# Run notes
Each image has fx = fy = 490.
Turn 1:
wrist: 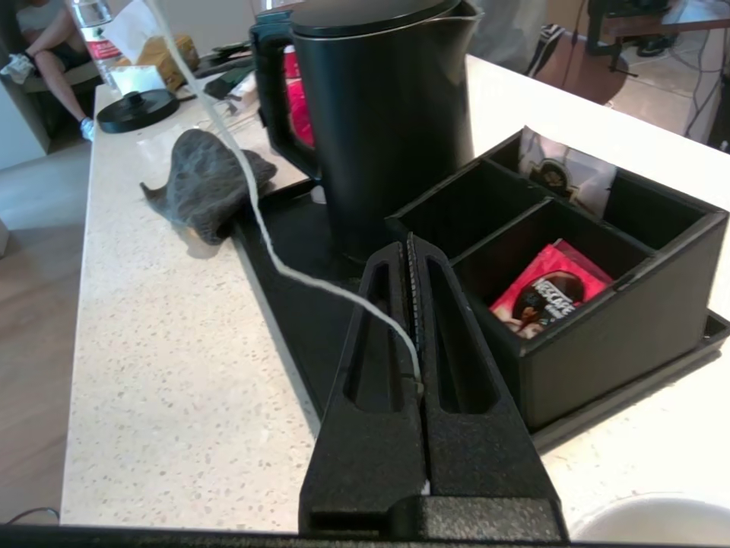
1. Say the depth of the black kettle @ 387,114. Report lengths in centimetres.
32.4 cm
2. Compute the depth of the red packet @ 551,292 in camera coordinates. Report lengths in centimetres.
27.2 cm
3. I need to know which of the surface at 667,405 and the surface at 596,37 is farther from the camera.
the surface at 596,37
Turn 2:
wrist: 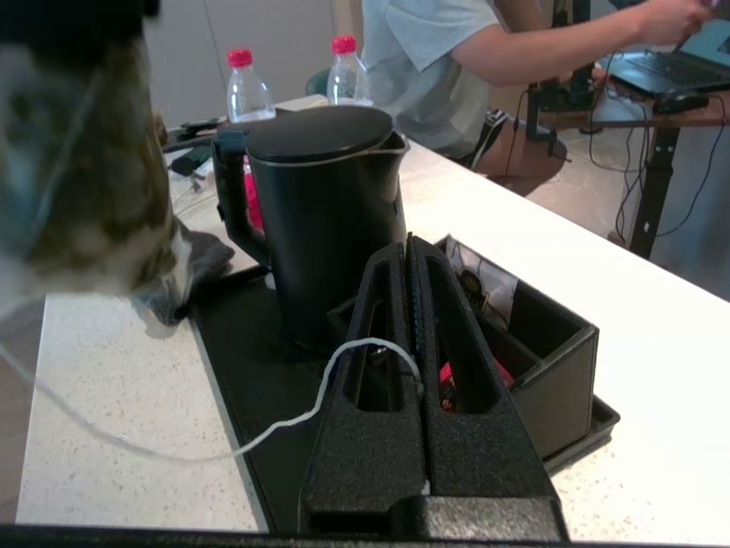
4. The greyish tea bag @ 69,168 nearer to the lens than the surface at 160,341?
yes
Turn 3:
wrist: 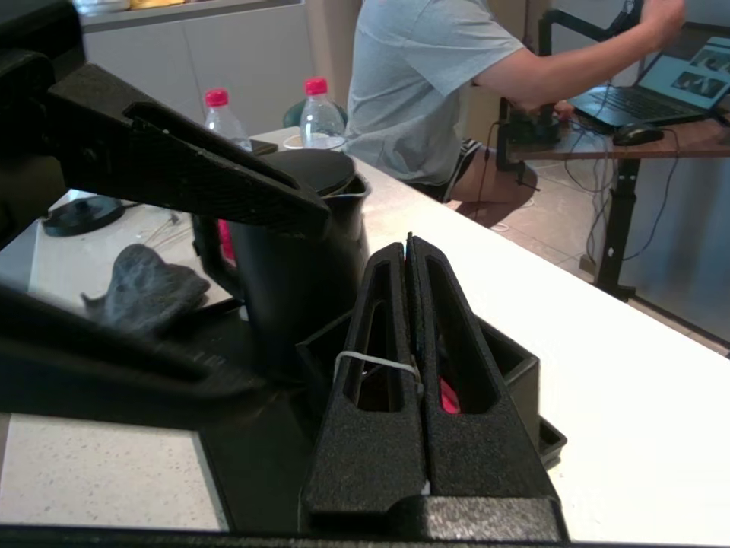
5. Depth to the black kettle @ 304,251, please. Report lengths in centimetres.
39.7 cm
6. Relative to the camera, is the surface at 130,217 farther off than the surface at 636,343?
yes
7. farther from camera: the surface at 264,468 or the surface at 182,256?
the surface at 182,256
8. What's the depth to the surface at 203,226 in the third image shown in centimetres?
49.4 cm
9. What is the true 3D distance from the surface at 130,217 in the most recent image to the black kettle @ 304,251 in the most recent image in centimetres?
61.1 cm
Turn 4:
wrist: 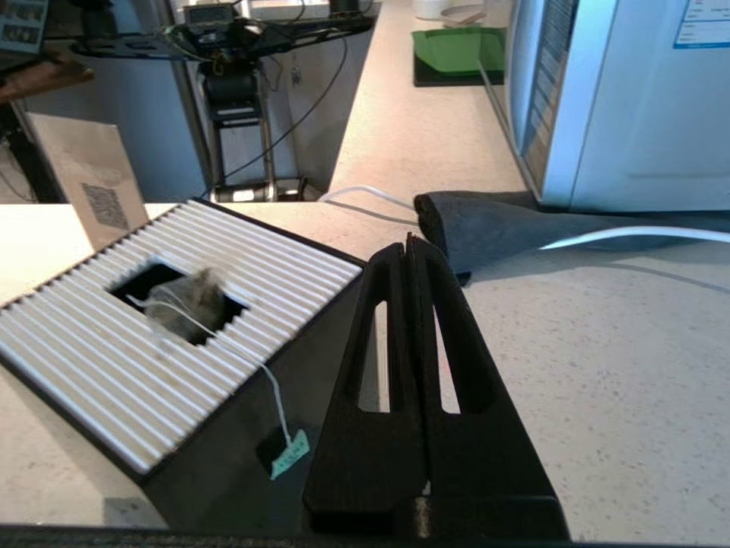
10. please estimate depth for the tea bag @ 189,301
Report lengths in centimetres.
22.3 cm
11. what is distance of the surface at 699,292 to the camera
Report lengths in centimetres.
41.7 cm
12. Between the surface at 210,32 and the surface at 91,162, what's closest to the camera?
the surface at 91,162
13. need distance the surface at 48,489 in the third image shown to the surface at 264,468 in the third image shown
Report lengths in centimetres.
18.3 cm
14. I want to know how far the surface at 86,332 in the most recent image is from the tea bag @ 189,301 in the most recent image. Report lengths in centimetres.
4.4 cm
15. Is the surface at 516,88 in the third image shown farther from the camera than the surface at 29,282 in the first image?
no
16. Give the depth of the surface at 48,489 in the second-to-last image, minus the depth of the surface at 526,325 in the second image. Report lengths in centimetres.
6.7 cm
